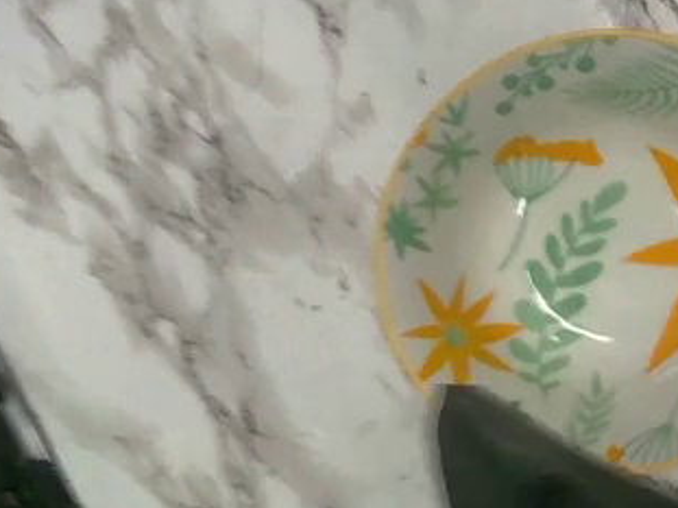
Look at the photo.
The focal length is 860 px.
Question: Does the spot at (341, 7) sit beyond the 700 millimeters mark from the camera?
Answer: No

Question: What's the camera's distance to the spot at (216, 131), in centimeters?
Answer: Roughly 35.6 centimeters

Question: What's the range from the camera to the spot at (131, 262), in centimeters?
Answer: Roughly 37.2 centimeters

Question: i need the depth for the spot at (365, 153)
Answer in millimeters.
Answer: Roughly 327 millimeters

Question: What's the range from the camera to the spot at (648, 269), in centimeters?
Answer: Roughly 27.3 centimeters

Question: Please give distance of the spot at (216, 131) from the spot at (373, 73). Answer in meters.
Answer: Roughly 0.072 meters

